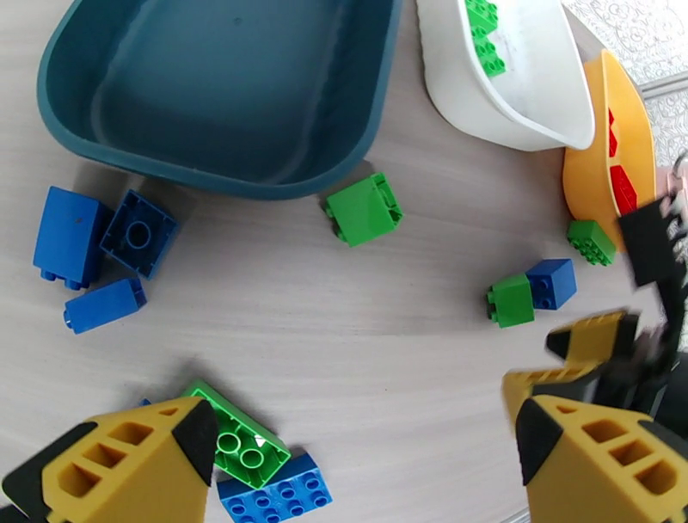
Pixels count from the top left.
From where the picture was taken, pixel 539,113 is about 11.7 inches away.
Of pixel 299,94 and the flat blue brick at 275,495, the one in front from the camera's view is the flat blue brick at 275,495.
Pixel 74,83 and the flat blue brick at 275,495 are 9.8 inches apart.
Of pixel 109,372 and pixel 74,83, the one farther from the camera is pixel 109,372.
